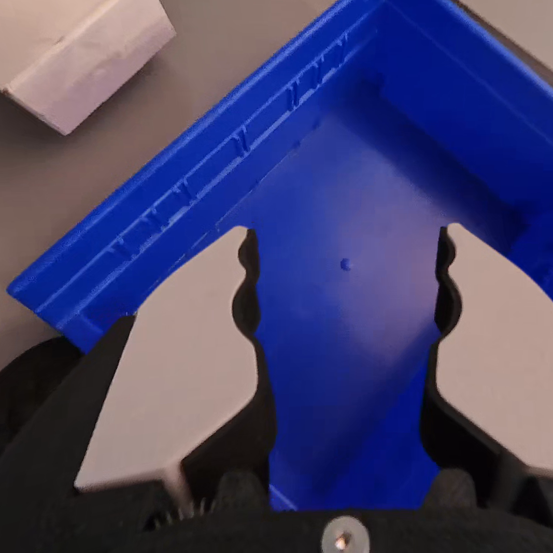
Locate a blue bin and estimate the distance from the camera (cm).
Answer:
(473, 89), 26.0 cm

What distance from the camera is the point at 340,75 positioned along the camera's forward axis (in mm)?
295

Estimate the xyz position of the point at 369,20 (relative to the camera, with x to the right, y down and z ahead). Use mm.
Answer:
(64, -173, 266)

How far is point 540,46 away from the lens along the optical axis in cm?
33.6

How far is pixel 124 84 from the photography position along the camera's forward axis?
0.34m

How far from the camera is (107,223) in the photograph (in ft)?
0.74

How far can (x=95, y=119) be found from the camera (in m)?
0.34

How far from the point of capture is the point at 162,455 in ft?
0.23

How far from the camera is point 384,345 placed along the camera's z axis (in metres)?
0.30

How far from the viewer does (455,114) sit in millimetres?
288

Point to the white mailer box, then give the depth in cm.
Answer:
(70, 46), 26.2 cm

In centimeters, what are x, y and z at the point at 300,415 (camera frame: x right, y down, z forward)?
(2.1, 9.5, 29.7)
